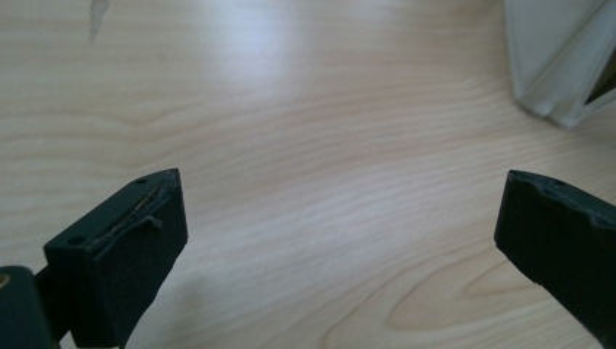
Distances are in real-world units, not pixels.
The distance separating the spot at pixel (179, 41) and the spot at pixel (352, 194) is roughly 13.9 centimetres.
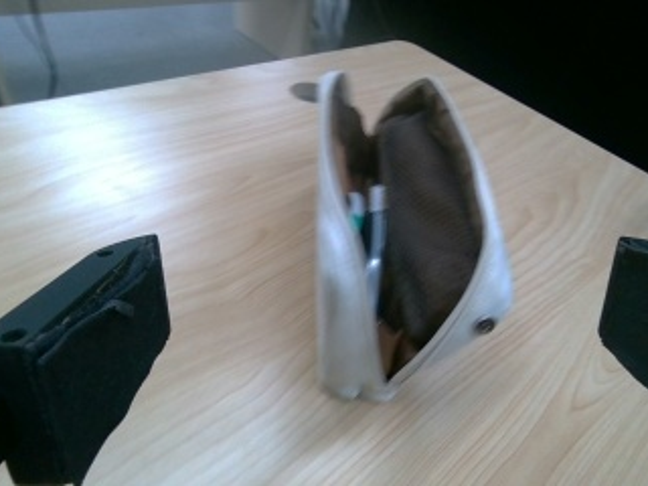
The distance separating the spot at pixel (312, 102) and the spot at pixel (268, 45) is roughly 183.9 centimetres.
